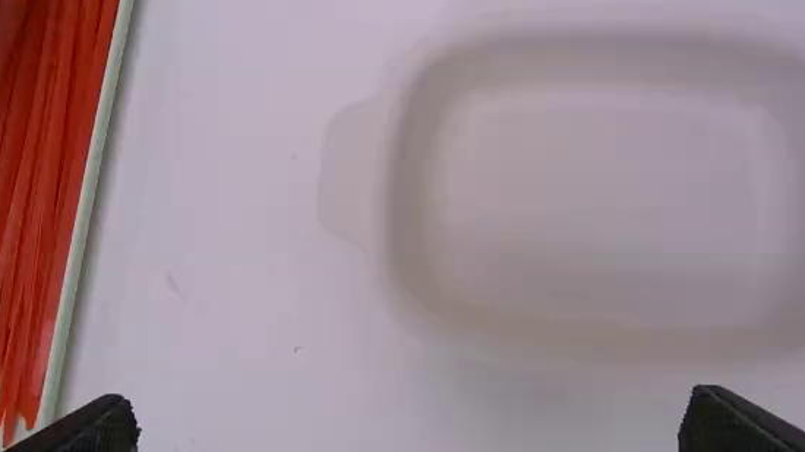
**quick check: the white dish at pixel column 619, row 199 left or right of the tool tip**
Right

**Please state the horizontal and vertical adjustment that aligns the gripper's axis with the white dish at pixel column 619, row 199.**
Right: 9.5 centimeters and down: 3.6 centimeters

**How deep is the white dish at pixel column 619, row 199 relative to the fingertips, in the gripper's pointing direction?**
About 16.8 centimeters

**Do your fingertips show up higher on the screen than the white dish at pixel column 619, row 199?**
No

